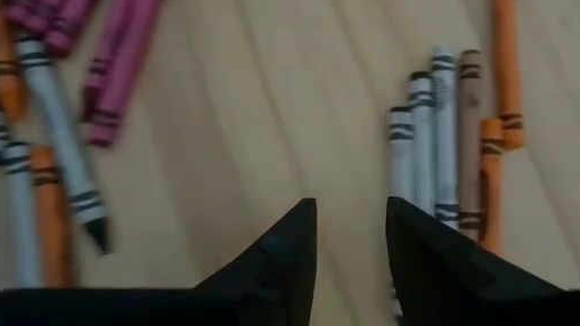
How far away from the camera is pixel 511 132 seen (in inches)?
5.75

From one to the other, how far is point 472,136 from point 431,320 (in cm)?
9.7

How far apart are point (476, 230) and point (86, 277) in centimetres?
14.9

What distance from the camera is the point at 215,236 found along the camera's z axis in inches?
5.74

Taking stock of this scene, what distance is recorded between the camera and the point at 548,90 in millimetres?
152

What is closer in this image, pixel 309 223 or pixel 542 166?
pixel 309 223

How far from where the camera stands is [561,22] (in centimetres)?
15.6

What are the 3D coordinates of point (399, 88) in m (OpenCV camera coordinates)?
(0.046, -0.032, 0.153)

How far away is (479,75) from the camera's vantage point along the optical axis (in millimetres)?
151

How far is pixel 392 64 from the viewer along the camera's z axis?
15.4 centimetres

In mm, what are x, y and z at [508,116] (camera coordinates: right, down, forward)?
(91, -19, 147)

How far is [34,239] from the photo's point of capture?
5.57 inches

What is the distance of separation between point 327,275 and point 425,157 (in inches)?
2.41

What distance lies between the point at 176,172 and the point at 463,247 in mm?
112

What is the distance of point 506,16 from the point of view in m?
0.151

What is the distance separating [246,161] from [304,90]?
0.038 m

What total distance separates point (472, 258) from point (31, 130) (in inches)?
6.43

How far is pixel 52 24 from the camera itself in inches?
6.03

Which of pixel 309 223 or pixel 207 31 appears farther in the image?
pixel 207 31

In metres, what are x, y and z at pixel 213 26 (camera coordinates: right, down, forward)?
(-0.032, -0.058, 0.158)

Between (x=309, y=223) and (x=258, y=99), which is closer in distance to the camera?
(x=309, y=223)
